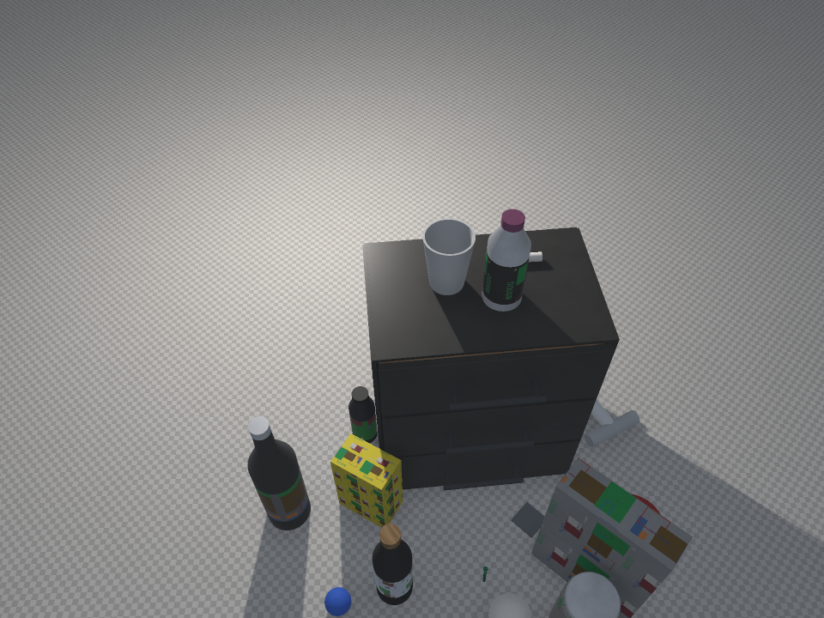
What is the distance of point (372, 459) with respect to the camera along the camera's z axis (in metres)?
1.087

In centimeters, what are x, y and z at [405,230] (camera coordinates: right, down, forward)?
(-1.6, -19.1, 165.0)

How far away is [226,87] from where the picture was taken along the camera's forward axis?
204.2cm

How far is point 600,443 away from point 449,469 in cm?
30.7

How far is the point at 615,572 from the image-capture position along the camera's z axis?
98.2 centimetres

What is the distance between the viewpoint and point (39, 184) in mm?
1768

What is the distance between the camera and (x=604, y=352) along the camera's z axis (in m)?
0.939

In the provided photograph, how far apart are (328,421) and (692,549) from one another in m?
0.688

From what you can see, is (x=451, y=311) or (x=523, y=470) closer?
(x=451, y=311)

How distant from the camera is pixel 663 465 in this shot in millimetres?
1255

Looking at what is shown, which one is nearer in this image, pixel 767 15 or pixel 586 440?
pixel 586 440

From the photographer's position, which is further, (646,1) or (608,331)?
(646,1)

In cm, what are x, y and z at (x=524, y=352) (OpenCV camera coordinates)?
(15.6, 6.0, 93.6)

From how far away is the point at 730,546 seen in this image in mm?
1160

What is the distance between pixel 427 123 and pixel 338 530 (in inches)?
46.73

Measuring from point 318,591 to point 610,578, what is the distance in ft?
1.530

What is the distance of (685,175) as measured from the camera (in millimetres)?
1771
